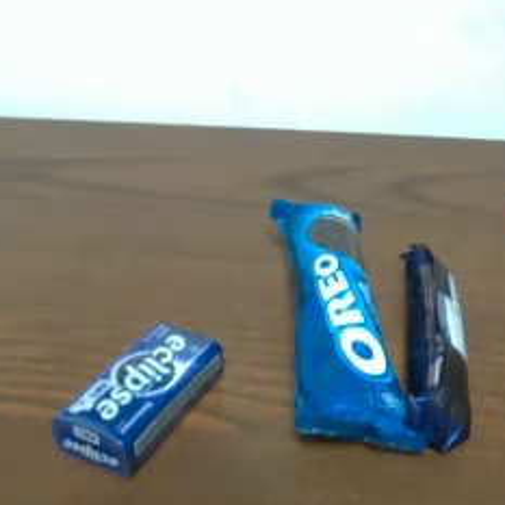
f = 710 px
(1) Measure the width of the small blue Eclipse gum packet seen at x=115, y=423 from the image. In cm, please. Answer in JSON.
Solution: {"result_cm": 4.0}
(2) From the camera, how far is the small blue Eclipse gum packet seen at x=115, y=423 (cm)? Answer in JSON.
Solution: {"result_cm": 29.2}
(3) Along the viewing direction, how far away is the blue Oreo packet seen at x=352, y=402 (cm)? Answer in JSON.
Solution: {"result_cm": 30.1}
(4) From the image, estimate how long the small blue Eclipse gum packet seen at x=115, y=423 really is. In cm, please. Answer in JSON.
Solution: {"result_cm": 7.8}
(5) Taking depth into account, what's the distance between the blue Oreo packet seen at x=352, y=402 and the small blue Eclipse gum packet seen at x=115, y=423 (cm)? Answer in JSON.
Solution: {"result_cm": 9.9}
